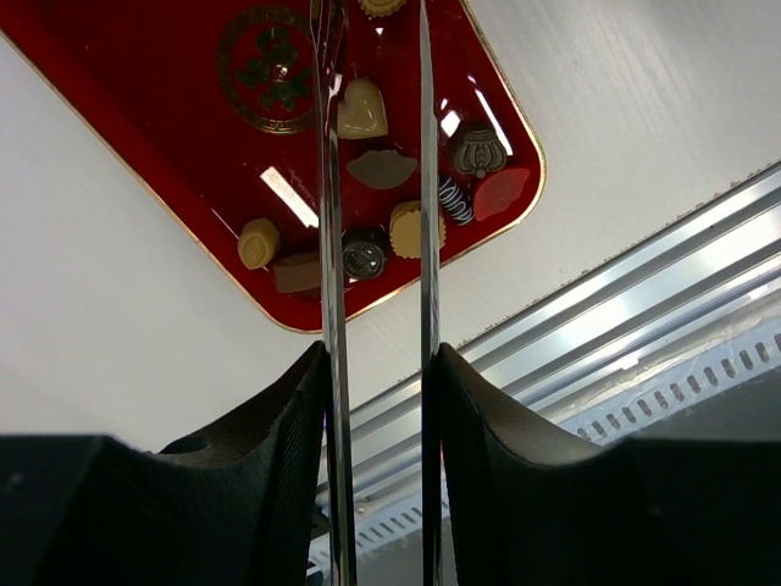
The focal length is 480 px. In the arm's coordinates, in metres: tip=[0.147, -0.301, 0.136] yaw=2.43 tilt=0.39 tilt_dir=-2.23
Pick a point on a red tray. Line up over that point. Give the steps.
Red tray: pixel (148, 67)
Spot straight below the gripper: (387, 235)
Gap right in the picture ≈ -0.111 m
Gap up in the picture ≈ 0.076 m
Picture right, in the arm's axes = (cos(yaw), sin(yaw)) = (cos(2.43), sin(2.43)) = (-0.757, 0.653)
Picture up, in the arm's axes = (-sin(yaw), cos(yaw)) = (-0.653, -0.757)
Move = gap right × picture right + gap up × picture up = -0.111 × (-0.757, 0.653) + 0.076 × (-0.653, -0.757) = (0.034, -0.130) m
New position = tip + move = (0.147, -0.301) + (0.034, -0.130) = (0.181, -0.431) m
Distance to move = √(0.034² + (-0.130)²) = 0.134 m
Already lined up (within 0.02 m)? 0.134 ≥ 0.02, so no
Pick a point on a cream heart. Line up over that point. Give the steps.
Cream heart: pixel (361, 119)
Spot straight below the gripper: (387, 235)
Gap right in the picture ≈ -0.012 m
Gap up in the picture ≈ 0.055 m
Picture right, in the arm's axes = (cos(yaw), sin(yaw)) = (cos(2.43), sin(2.43)) = (-0.757, 0.653)
Picture up, in the arm's axes = (-sin(yaw), cos(yaw)) = (-0.653, -0.757)
Move = gap right × picture right + gap up × picture up = -0.012 × (-0.757, 0.653) + 0.055 × (-0.653, -0.757) = (-0.027, -0.049) m
New position = tip + move = (0.147, -0.301) + (-0.027, -0.049) = (0.120, -0.350) m
Distance to move = √((-0.027)² + (-0.049)²) = 0.056 m
Already lined up (within 0.02 m)? 0.056 ≥ 0.02, so no
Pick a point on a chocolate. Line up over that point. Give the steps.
Chocolate: pixel (478, 153)
Spot straight below the gripper: (387, 235)
Gap right in the picture ≈ 0.043 m
Gap up in the picture ≈ 0.041 m
Picture right, in the arm's axes = (cos(yaw), sin(yaw)) = (cos(2.43), sin(2.43)) = (-0.757, 0.653)
Picture up, in the arm's axes = (-sin(yaw), cos(yaw)) = (-0.653, -0.757)
Move = gap right × picture right + gap up × picture up = 0.043 × (-0.757, 0.653) + 0.041 × (-0.653, -0.757) = (-0.059, -0.003) m
New position = tip + move = (0.147, -0.301) + (-0.059, -0.003) = (0.088, -0.304) m
Distance to move = √((-0.059)² + (-0.003)²) = 0.059 m
Already lined up (within 0.02 m)? 0.059 ≥ 0.02, so no
